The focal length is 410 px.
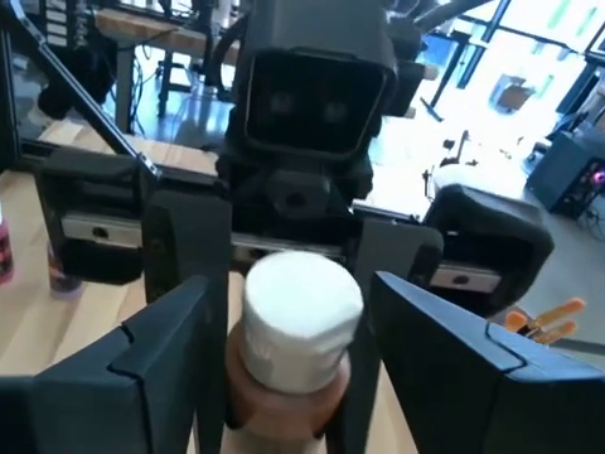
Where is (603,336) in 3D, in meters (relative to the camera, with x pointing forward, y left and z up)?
(2.221, -1.510, -0.551)

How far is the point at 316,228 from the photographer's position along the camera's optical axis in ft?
0.525

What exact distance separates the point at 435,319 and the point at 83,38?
1811 millimetres

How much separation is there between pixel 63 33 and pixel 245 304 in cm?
182.8

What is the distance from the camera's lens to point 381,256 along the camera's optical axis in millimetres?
136

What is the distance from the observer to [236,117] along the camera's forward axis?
150 millimetres

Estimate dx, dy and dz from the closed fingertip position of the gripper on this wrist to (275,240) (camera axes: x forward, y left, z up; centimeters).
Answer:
(5.0, 1.0, 1.2)

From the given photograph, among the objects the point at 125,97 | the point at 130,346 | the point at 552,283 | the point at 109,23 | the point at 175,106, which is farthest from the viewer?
the point at 175,106

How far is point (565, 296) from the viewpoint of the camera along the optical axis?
2422 millimetres

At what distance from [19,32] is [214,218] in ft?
1.723

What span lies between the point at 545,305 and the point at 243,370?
2.569m

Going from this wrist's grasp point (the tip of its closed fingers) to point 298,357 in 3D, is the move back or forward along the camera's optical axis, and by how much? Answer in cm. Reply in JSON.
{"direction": "back", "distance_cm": 2.3}

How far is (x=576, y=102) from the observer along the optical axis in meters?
4.101

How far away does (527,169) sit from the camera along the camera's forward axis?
3.852 meters

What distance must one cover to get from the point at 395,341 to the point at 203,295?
0.044 m

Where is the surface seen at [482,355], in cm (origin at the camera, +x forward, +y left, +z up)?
(6.6, -2.7, -2.0)

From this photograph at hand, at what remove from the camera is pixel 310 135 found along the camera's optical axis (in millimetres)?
152

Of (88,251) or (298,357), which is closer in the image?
(298,357)

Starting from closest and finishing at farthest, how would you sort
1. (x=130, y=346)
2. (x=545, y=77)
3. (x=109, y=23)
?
(x=130, y=346) < (x=109, y=23) < (x=545, y=77)

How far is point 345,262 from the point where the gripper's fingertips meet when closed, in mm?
50

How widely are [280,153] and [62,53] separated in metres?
1.782

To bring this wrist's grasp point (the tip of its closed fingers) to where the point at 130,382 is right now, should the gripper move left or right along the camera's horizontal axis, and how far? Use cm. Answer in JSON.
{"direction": "left", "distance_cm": 2.3}

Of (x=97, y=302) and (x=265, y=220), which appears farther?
(x=97, y=302)

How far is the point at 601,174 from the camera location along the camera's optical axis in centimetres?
316.8

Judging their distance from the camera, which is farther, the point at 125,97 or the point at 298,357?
the point at 125,97

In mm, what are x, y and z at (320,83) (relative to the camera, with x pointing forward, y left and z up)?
(135, -6, 47)

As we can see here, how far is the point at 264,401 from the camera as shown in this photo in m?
0.097
